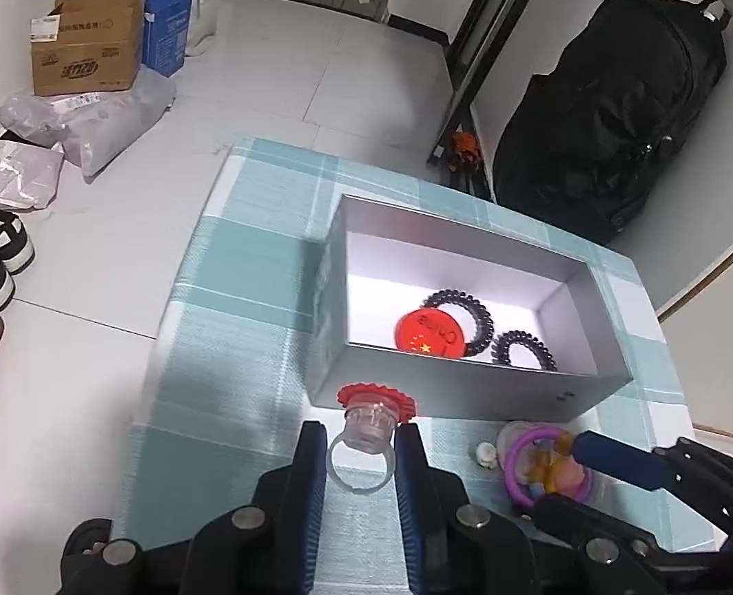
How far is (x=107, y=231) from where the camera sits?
2.406 feet

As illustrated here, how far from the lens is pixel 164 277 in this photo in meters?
0.723

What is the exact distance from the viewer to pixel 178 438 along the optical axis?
179 mm

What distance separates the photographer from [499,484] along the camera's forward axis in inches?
8.65

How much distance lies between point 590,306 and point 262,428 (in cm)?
22.5

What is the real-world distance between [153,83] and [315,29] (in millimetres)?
1121

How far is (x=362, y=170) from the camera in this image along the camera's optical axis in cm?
35.7

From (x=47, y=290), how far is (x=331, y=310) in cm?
70.3

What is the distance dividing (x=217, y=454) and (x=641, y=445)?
1.012 feet

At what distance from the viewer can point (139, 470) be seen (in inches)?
6.42

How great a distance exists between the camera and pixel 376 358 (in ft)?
0.582

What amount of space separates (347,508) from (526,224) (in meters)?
0.322

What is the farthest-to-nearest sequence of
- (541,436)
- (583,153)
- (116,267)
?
(116,267) > (583,153) > (541,436)

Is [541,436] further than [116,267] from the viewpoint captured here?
No

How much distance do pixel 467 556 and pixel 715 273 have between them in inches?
21.78

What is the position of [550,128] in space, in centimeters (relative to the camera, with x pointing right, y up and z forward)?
(26.7, 25.1, 54.6)

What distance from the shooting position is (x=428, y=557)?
0.066 meters

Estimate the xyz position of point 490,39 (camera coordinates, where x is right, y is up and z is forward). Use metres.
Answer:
(0.309, 0.649, 0.886)

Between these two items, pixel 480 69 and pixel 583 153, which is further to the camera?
pixel 480 69

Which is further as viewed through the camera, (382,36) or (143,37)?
(382,36)

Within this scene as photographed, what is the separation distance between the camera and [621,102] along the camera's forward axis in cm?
42.0

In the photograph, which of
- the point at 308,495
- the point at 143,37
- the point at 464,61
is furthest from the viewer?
the point at 464,61

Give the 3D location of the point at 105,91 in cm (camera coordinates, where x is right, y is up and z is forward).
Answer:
(-61.8, 51.4, 79.4)
